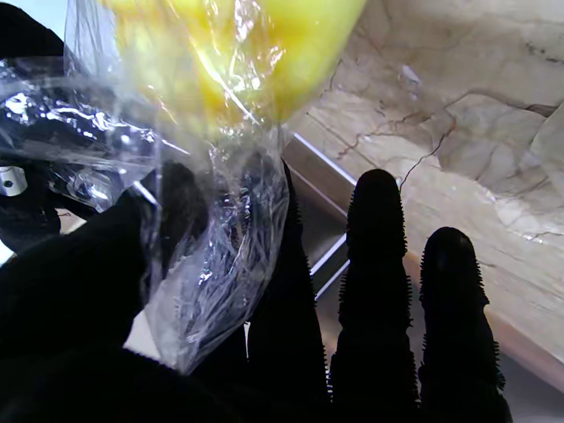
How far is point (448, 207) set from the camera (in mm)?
260

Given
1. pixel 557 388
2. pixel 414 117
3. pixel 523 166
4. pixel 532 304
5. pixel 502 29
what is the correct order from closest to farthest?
pixel 502 29 < pixel 523 166 < pixel 414 117 < pixel 532 304 < pixel 557 388

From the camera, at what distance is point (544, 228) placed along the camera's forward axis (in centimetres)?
17.4

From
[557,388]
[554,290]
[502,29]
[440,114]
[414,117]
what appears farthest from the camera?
[557,388]

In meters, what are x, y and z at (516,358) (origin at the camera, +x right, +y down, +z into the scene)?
(0.288, 0.180, 0.369)

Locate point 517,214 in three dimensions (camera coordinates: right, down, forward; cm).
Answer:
(14.0, 0.2, 18.2)

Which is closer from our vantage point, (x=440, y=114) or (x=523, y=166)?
(x=523, y=166)

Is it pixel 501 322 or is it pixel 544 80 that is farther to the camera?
pixel 501 322

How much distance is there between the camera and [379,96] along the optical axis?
0.209 m

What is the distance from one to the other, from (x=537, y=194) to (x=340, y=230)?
0.417 metres

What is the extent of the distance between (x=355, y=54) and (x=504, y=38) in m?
0.095

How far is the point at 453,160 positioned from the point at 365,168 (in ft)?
0.508

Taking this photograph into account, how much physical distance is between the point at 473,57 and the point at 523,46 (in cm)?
2.1

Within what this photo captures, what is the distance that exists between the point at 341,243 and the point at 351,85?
363 mm

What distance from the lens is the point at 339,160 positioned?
0.391 metres

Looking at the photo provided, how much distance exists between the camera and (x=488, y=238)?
24.8 cm

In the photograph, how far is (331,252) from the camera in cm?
55.3

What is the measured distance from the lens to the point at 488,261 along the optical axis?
285 mm

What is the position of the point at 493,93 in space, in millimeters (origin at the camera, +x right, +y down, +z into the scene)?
(92, -51, 135)

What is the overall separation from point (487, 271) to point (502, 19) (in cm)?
26.8

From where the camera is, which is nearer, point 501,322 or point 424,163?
point 424,163

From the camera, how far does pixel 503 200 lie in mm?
182

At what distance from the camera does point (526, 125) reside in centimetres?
13.2
